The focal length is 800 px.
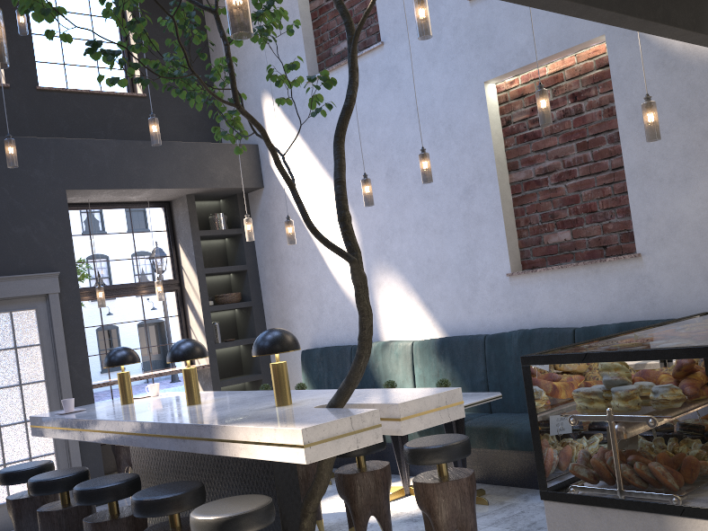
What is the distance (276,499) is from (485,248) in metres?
3.20

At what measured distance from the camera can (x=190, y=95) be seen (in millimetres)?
3874

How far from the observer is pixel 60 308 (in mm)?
7523

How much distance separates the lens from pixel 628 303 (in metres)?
5.70

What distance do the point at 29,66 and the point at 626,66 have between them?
19.7 ft

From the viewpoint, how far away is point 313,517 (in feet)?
13.5

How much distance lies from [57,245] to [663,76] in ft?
17.9

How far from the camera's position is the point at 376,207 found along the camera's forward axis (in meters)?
7.72

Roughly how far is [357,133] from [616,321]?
3276 millimetres

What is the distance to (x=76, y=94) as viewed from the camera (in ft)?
28.5

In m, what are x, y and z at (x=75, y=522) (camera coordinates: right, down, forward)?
(-1.72, 1.59, 4.94)

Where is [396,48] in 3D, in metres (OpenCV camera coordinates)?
(0.39, -1.98, 7.34)

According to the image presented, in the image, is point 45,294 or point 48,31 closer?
point 48,31

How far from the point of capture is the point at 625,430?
7.19 ft

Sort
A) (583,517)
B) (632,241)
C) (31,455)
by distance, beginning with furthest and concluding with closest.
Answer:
1. (31,455)
2. (632,241)
3. (583,517)

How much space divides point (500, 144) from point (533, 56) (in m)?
0.77

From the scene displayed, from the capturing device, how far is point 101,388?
332 inches

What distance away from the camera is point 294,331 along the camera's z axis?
891cm

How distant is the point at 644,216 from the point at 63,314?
5214 millimetres

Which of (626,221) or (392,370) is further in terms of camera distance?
(392,370)

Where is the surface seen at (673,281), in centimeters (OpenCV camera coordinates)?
(220, 11, 542)

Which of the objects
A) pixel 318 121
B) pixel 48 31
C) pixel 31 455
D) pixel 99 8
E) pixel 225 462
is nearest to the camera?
pixel 48 31

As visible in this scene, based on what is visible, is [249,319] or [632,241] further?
[249,319]
